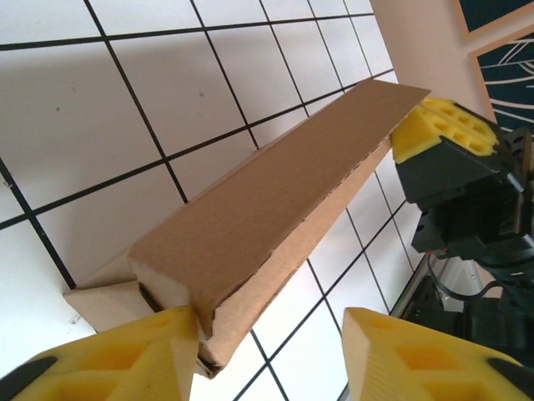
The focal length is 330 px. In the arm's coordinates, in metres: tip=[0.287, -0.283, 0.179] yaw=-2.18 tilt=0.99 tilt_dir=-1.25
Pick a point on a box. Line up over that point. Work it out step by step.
Box: pixel (223, 255)
Where the gripper would land: (95, 306)
Offset right in the picture ≈ -0.014 m (as if seen from straight overhead; perspective puts the point's pixel right of the landing spot)
Offset up in the picture ≈ 0.018 m
Picture right, in the arm's axes = (cos(yaw), sin(yaw)) = (cos(-2.18), sin(-2.18)) = (-0.572, -0.820)
Picture up, in the arm's axes = (-sin(yaw), cos(yaw)) = (0.820, -0.572)
Move = offset right × picture right + offset up × picture up = -0.014 × (-0.572, -0.820) + 0.018 × (0.820, -0.572) = (0.023, 0.001) m
Goal = tip + move = (0.287, -0.283) + (0.023, 0.001) = (0.310, -0.282) m
Distance to move = √(0.023² + 0.001²) = 0.023 m
Lined up before the move (within 0.02 m)? 0.023 ≥ 0.02, so no
